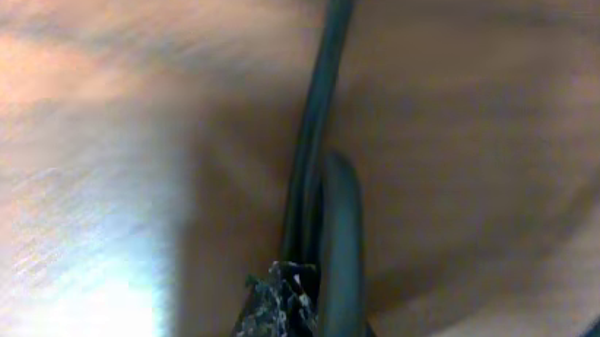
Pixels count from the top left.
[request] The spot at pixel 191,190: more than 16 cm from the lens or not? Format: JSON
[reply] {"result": false}
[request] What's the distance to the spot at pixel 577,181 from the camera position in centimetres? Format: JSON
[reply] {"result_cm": 9.9}
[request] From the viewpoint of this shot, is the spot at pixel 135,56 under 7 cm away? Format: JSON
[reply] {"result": false}
